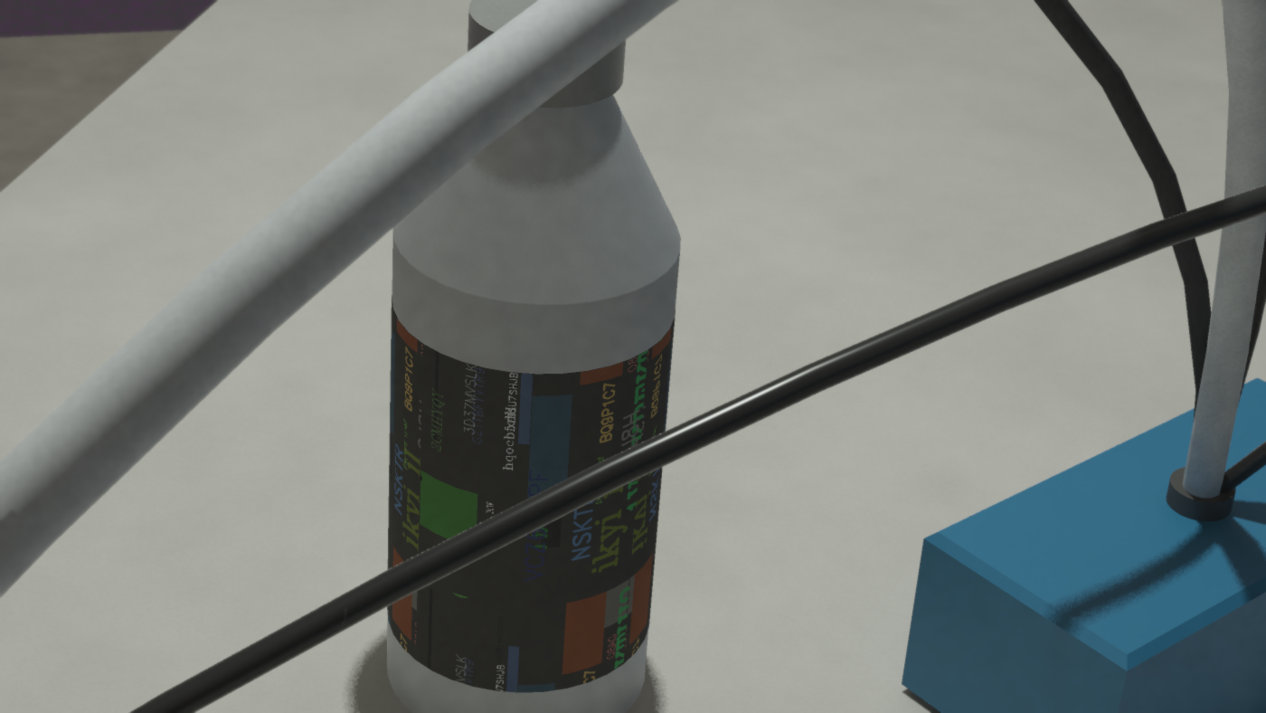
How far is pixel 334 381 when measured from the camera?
630 millimetres

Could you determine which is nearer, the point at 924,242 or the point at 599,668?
the point at 599,668

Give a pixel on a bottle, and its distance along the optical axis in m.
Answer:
(531,405), 0.465 m

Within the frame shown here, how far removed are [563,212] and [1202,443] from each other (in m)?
0.152

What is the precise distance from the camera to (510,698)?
50.2 cm

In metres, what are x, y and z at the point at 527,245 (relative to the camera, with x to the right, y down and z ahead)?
(-0.020, -0.021, 0.453)

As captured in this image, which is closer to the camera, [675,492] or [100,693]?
[100,693]

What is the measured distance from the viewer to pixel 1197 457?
0.513 m

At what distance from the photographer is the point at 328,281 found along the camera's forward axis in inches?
8.59

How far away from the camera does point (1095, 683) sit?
0.485 meters

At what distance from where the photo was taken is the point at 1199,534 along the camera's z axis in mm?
517

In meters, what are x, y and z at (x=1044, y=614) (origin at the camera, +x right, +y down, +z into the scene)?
(0.084, 0.053, 0.491)

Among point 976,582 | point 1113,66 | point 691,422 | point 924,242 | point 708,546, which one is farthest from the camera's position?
point 924,242

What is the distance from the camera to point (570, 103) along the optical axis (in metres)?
0.448

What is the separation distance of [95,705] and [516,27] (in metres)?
0.318

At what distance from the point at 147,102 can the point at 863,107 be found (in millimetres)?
234

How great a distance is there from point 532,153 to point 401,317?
0.152 feet

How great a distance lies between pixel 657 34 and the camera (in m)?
0.842
